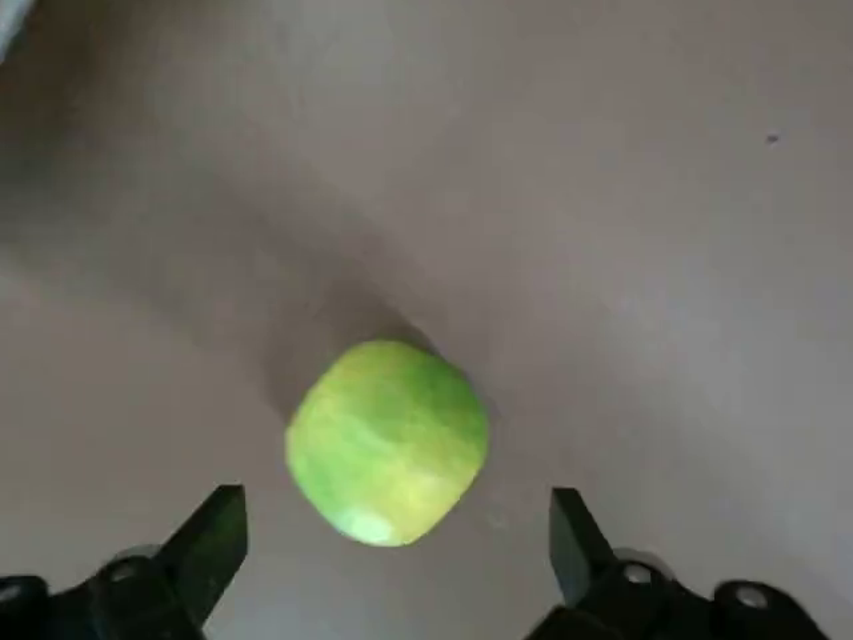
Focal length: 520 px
1. In the gripper's own frame, what is the left/right and up/down move toward the apple at 387,440?
Left by 0.007 m and up by 0.005 m
2. would 0.08 m of forward travel leave the gripper short of the apple at 387,440
No
